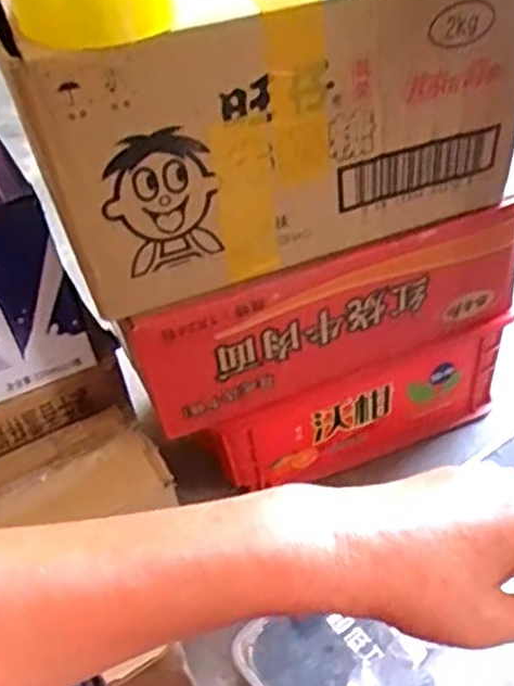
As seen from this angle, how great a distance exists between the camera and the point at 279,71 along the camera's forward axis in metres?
0.530

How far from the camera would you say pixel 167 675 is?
21.25 inches

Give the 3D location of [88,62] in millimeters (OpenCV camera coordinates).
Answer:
(-101, -168, 483)

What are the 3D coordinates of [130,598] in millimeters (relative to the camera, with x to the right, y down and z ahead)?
(-42, 85, 246)

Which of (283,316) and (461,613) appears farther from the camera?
(283,316)

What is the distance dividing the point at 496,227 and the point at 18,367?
1.480ft

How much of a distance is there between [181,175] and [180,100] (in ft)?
0.178

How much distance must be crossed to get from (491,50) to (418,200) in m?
0.125

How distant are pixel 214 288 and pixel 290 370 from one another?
0.129 m

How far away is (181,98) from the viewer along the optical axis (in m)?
0.516

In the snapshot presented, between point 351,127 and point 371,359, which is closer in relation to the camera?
point 351,127

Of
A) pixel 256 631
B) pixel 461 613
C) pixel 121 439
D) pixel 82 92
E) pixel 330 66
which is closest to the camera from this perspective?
pixel 461 613

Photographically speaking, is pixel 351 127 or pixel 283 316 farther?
pixel 283 316

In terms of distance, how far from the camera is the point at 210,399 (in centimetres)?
68.7

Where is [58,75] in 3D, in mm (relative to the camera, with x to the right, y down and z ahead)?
(-119, -160, 483)

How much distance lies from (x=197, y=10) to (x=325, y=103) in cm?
10.7

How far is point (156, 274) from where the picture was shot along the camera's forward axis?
1.944 ft

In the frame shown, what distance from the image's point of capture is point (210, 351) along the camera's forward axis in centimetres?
65.4

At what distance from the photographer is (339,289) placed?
665 mm

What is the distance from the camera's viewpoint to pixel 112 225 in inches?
21.94

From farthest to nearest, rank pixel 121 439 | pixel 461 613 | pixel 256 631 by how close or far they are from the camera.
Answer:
1. pixel 121 439
2. pixel 256 631
3. pixel 461 613

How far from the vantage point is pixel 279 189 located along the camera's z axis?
589 mm

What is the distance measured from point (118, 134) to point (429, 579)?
37.1 centimetres
